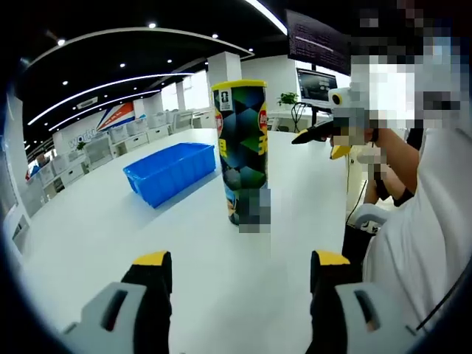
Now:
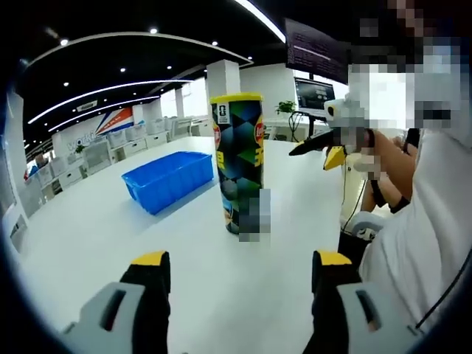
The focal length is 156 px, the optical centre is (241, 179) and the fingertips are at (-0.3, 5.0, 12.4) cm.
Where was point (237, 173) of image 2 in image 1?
[240, 162]
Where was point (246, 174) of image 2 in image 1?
[249, 163]
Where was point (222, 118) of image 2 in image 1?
[224, 104]
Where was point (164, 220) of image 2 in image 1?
[165, 213]
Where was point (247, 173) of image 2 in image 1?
[251, 162]
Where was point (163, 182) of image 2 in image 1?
[164, 174]
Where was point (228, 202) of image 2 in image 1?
[232, 192]
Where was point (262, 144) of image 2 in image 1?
[266, 131]
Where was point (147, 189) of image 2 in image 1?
[148, 181]
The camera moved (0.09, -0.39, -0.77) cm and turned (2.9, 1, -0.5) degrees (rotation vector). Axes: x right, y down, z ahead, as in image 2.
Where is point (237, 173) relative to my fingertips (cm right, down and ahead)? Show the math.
Same point in image 1: (240, 162)
Lens distortion: small
Corrected for the turn = (240, 162) rotated by (-2.9, -1, 0.5) degrees = (237, 170)
Parallax in y = 170 - 173 = -3 px, too small to triangulate
Depth by eye ≈ 20.2 cm
Right of the camera = (x - centre x) × depth / focal length = (237 - 241) × 20.2 / 156 = -0.5 cm
Down from the camera = (y - centre y) × depth / focal length = (173 - 179) × 20.2 / 156 = -0.8 cm
From the fingertips = (right, down, depth) - fingertips = (-0.5, -0.8, 20.2) - (-0.3, 5.0, 12.4) = (-0.2, -5.8, 7.8) cm
Between the fingers? no
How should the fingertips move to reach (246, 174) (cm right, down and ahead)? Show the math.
Same point in image 1: (249, 163)
Lens distortion: small
Corrected for the turn = (249, 163) rotated by (-2.9, -1, 0.5) degrees = (246, 171)
Parallax in y = 171 - 174 = -3 px, too small to triangulate
Depth by eye ≈ 20.3 cm
Right of the camera = (x - centre x) × depth / focal length = (246 - 241) × 20.3 / 156 = 0.7 cm
Down from the camera = (y - centre y) × depth / focal length = (174 - 179) × 20.3 / 156 = -0.7 cm
From the fingertips = (right, down, depth) - fingertips = (0.7, -0.7, 20.3) - (-0.3, 5.0, 12.4) = (1.0, -5.7, 7.9) cm
Between the fingers? no
